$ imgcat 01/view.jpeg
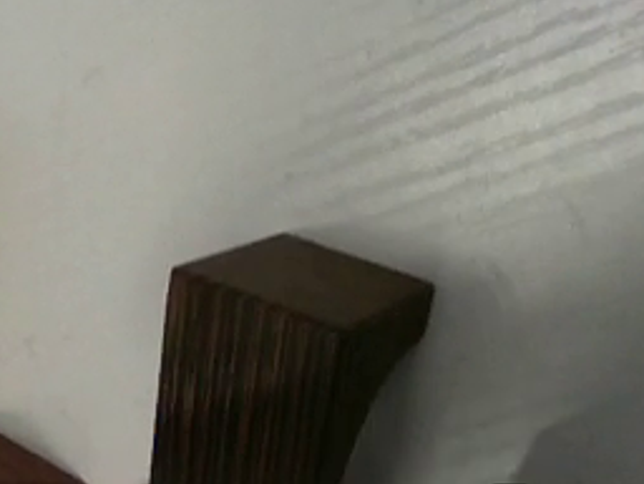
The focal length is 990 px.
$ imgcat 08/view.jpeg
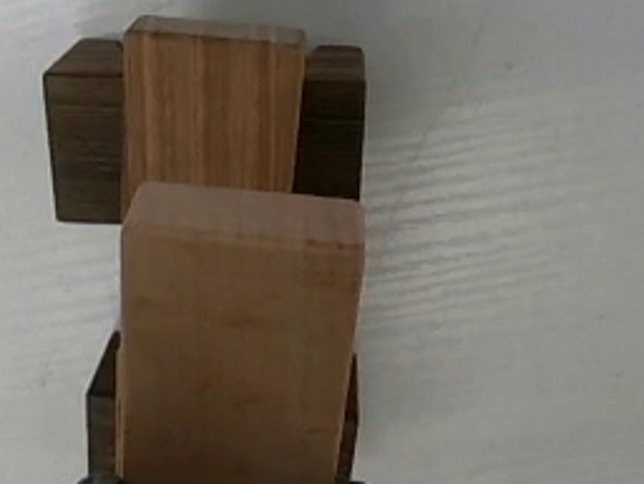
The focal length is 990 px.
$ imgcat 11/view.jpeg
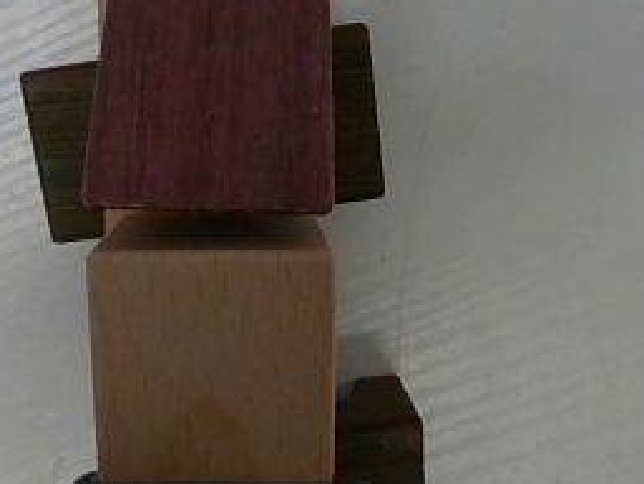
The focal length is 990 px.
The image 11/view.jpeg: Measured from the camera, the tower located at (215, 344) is 117mm away.
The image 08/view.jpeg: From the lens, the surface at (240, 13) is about 209mm away.
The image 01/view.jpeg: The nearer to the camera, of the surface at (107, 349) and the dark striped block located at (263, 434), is the dark striped block located at (263, 434).
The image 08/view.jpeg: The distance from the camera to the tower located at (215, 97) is 170mm.
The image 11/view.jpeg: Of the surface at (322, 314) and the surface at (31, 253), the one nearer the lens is the surface at (322, 314).
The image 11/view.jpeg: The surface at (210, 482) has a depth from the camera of 121mm.
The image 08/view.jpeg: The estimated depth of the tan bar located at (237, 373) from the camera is 128mm.
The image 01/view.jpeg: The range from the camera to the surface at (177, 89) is 169mm.
